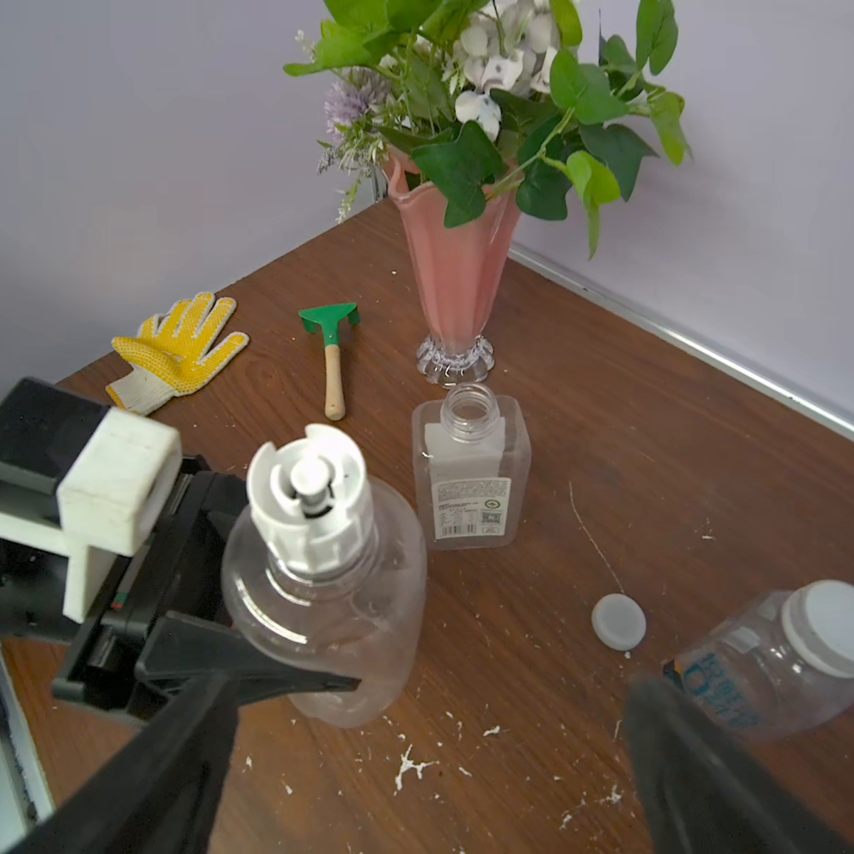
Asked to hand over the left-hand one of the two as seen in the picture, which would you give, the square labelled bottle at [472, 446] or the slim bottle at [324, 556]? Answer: the slim bottle
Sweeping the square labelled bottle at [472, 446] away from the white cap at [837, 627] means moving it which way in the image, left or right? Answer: left
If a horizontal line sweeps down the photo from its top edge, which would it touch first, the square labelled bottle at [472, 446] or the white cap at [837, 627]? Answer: the square labelled bottle
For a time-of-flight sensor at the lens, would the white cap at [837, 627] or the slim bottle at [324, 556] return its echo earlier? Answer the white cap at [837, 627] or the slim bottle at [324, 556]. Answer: the slim bottle
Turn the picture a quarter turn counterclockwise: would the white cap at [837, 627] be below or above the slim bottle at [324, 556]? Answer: above
